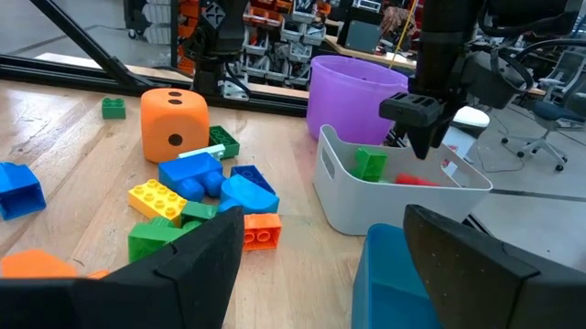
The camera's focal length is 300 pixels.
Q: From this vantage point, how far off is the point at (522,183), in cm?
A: Around 258.8 cm
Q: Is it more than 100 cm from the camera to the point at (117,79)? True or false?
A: False
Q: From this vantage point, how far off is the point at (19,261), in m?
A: Around 0.209 m
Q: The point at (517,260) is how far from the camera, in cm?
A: Around 6.4 cm
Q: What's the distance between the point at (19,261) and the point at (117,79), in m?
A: Around 0.416 m
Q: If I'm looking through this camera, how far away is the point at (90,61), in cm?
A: Around 61.6 cm
